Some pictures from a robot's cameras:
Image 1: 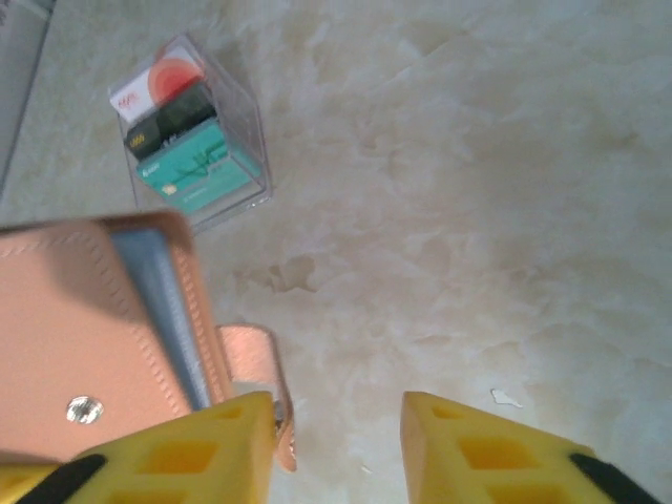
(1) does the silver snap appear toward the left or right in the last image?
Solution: Left
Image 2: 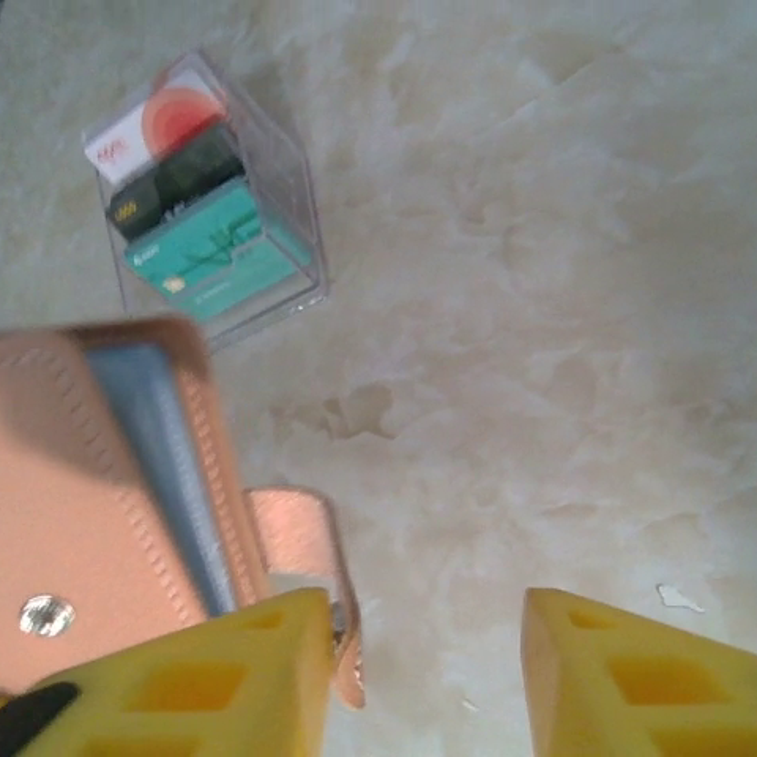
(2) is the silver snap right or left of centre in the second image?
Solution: Left
